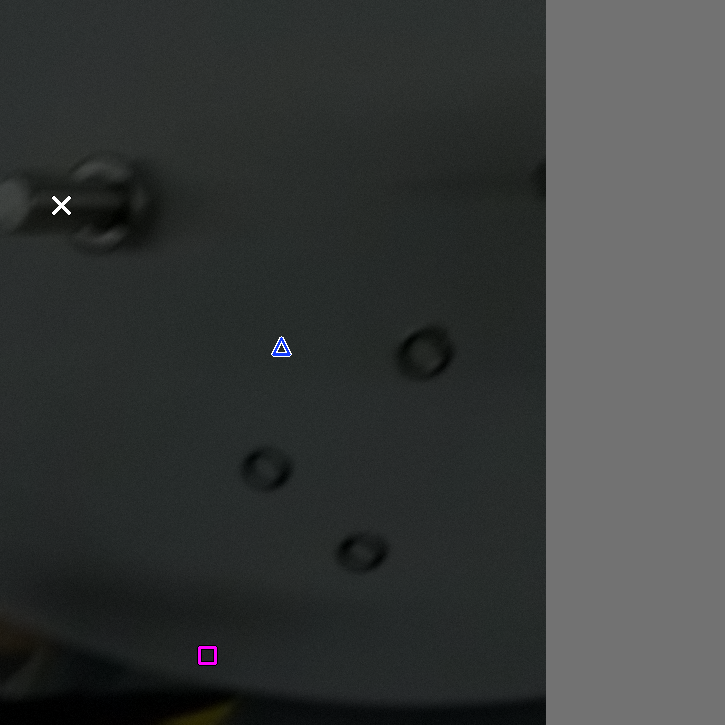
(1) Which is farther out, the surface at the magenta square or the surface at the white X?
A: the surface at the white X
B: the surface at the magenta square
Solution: B
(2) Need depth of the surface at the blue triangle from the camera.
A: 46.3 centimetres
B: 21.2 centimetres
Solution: B
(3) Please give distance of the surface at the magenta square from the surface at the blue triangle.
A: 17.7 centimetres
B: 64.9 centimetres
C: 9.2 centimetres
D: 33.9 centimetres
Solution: A
